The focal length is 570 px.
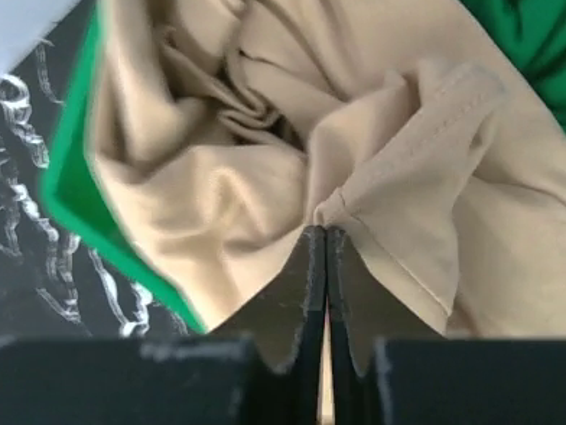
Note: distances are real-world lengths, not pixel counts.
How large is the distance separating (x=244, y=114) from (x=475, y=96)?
81mm

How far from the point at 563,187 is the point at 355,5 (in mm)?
91

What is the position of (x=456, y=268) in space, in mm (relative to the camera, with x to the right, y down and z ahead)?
(46, 15, 148)

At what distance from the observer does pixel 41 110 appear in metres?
0.408

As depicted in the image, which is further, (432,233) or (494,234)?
(494,234)

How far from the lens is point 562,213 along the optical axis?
176mm

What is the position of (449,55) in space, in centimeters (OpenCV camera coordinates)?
(5.4, -5.1, 17.6)

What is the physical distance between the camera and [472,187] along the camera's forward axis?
179mm

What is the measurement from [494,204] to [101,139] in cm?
12.8

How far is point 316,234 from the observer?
0.455 ft

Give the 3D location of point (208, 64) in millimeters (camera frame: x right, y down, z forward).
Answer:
(-25, -51, 192)

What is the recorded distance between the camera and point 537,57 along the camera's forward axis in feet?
0.579

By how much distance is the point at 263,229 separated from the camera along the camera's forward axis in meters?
0.171

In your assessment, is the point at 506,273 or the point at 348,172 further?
the point at 506,273

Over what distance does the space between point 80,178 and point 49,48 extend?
0.123 metres

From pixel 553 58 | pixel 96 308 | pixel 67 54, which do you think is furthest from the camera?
pixel 96 308

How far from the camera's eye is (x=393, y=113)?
16.2 cm

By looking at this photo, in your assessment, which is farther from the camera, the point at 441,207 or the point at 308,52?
the point at 308,52

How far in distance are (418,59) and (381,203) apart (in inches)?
2.47

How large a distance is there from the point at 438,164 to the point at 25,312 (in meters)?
0.399

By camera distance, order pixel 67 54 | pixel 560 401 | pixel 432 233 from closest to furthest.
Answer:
pixel 560 401
pixel 432 233
pixel 67 54

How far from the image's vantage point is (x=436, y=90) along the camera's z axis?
151mm

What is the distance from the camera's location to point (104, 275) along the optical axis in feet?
1.340
